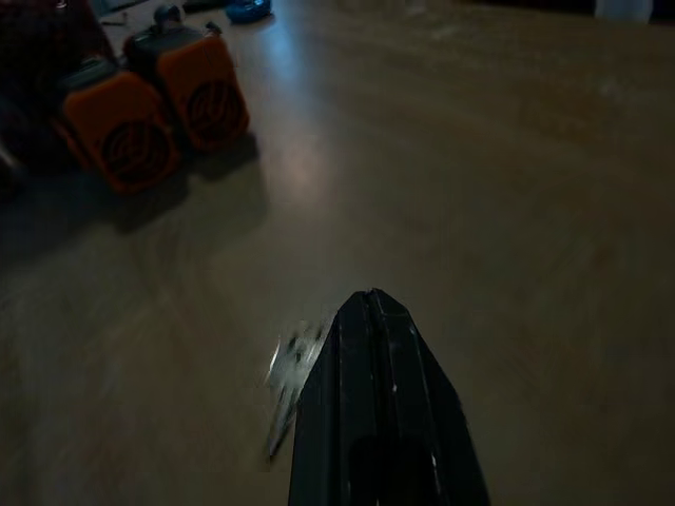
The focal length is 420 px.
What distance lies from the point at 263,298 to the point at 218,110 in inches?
7.28

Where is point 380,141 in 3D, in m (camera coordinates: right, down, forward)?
(0.032, -0.083, 0.307)

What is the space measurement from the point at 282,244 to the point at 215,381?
0.291 ft

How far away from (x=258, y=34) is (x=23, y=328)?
1.535ft

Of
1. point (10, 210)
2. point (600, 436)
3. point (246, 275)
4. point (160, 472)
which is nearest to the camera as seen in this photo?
point (600, 436)

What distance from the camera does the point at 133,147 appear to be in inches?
11.88

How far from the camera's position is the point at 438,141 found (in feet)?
0.96

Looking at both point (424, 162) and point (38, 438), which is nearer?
point (38, 438)

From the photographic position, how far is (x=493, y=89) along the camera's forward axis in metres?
0.33

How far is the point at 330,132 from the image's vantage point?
1.087ft

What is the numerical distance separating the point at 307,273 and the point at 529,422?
126 millimetres

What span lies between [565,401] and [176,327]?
181 millimetres

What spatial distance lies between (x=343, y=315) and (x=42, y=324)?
0.23 m

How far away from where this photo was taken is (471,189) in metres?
0.25

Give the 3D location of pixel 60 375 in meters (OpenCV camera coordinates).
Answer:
(-0.140, 0.061, 0.211)

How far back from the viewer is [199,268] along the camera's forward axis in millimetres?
247

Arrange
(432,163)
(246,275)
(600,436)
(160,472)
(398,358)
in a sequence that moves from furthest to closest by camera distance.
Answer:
1. (432,163)
2. (246,275)
3. (160,472)
4. (600,436)
5. (398,358)

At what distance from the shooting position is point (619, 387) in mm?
153

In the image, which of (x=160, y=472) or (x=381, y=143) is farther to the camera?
(x=381, y=143)

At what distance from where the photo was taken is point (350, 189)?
27.3 cm

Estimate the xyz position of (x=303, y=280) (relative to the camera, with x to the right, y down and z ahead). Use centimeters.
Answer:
(-1.8, 1.4, 22.4)

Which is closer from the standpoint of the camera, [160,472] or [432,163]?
[160,472]

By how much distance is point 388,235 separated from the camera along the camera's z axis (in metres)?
0.24
